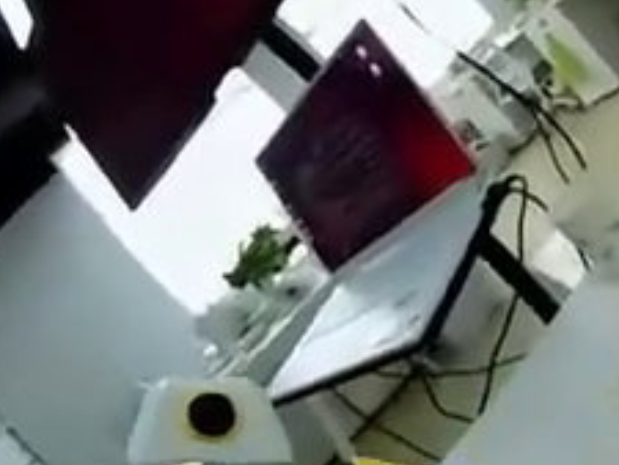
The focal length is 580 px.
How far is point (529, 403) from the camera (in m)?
0.427
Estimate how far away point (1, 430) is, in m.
2.659
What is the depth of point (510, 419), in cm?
43.1
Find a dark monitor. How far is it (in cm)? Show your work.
Location: (364, 147)
Edges: (310, 85), (403, 218)
Span in the image = sqrt((403 - 310)**2 + (218 - 85)**2) = 162 px
Actual span ~ 21.8 cm
Distance = focal length * actual span / span in the image = 580 * 21.8 / 162 = 78.0 cm
